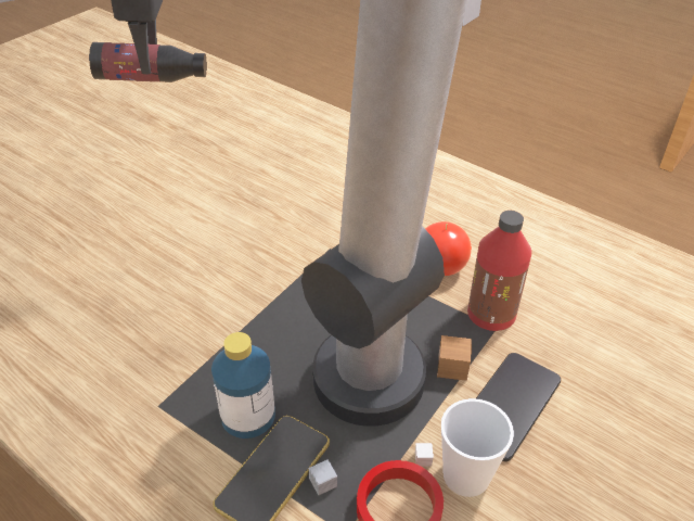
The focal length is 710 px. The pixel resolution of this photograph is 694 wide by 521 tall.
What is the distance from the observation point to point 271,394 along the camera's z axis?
2.770 feet

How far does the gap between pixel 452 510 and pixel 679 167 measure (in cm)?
192.7

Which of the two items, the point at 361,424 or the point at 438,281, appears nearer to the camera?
the point at 438,281

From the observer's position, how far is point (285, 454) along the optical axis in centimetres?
83.4

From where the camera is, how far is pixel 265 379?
0.808 metres

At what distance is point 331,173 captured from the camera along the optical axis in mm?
1261

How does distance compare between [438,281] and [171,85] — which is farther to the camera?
[171,85]

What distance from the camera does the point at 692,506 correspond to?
0.798 meters

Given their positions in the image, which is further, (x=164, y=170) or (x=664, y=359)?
(x=164, y=170)

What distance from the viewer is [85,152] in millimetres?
1304

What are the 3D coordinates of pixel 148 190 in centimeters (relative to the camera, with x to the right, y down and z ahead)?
(-34.2, -12.0, 122.1)

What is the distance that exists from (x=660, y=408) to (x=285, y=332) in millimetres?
496

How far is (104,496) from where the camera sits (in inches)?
31.58

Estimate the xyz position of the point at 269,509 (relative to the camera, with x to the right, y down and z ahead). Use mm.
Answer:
(-85, 274, 783)

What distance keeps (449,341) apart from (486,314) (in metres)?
0.082

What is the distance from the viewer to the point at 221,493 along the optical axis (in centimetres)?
79.7

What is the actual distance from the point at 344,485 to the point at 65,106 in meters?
1.000
